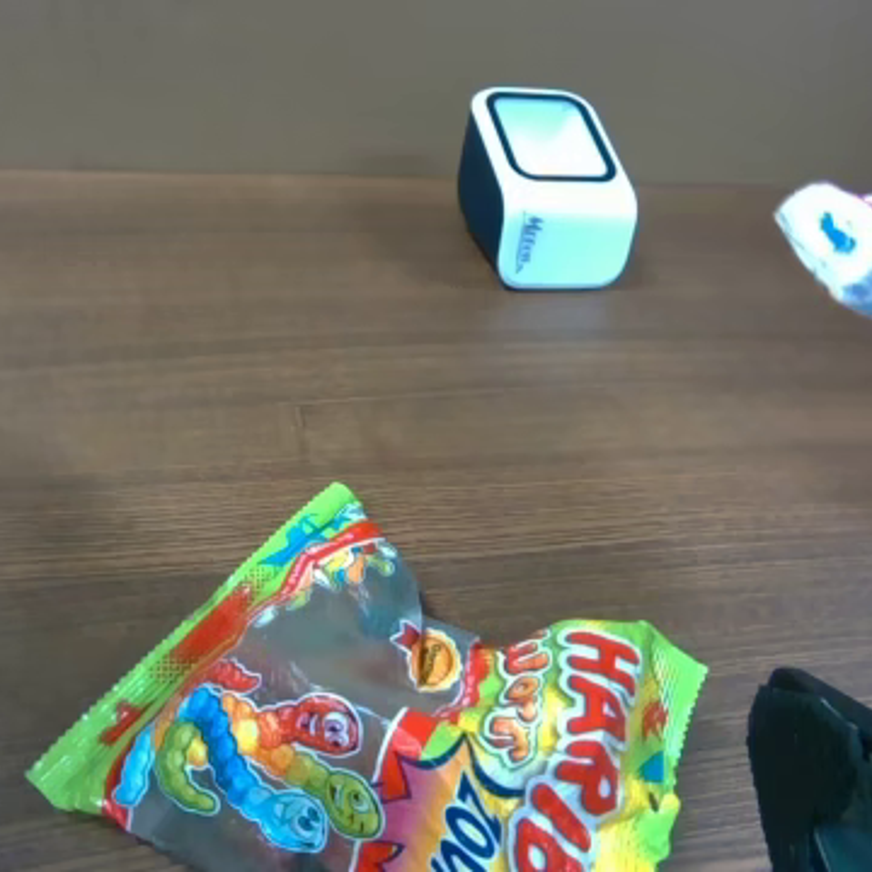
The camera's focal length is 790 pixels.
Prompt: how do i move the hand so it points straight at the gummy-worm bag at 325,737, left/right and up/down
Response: Translate 0.6 centimetres to the left and 8.4 centimetres down.

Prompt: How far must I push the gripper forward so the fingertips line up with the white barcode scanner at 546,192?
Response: The white barcode scanner at 546,192: 41.2 centimetres.

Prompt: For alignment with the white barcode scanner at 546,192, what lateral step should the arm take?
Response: It comes to 11.4 centimetres to the right.

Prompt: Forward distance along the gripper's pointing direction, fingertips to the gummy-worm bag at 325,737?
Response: Around 7.5 centimetres to go.

